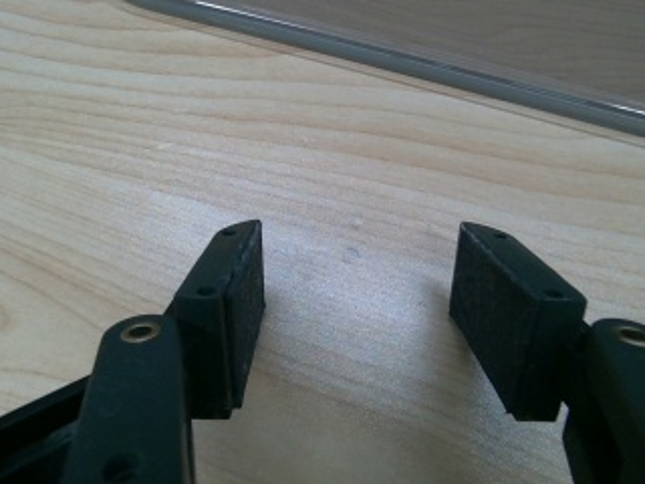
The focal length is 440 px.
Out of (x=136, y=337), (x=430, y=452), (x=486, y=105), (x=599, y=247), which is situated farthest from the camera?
(x=486, y=105)

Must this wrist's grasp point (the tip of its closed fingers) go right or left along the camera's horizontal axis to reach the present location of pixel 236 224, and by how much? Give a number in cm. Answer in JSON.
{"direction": "left", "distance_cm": 2.7}

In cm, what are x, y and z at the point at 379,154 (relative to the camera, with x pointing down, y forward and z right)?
(-2.6, 13.2, 1.7)

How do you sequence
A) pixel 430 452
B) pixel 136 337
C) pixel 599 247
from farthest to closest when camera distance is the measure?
pixel 599 247, pixel 430 452, pixel 136 337

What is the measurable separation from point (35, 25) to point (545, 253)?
0.636 feet

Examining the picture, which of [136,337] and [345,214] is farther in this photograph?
[345,214]

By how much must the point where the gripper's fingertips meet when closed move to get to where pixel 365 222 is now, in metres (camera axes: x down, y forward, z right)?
(-0.012, 0.008, 0.003)

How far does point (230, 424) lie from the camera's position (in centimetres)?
9.5

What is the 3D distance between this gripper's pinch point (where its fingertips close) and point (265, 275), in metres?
0.02

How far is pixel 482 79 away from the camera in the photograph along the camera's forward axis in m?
0.15

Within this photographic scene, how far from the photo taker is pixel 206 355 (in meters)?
0.07

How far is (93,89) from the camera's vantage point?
0.15 metres

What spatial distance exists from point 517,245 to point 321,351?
1.93 inches

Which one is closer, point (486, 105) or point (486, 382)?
point (486, 382)

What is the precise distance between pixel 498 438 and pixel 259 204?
82 mm

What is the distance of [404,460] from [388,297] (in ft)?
0.12

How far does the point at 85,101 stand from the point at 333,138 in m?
0.08

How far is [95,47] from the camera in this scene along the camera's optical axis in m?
0.16

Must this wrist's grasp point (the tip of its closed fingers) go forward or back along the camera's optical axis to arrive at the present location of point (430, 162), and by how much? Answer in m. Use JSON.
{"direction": "forward", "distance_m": 0.018}

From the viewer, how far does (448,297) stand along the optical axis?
109mm

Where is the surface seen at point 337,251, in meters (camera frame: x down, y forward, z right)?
(0.002, 0.116, 0.004)

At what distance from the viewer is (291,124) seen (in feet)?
0.45

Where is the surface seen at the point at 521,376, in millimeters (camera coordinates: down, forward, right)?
(22, 70, 32)

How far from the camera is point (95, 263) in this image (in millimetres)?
114

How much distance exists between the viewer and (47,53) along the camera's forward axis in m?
0.16

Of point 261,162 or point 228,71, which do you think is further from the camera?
point 228,71

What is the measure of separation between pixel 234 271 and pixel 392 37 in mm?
120
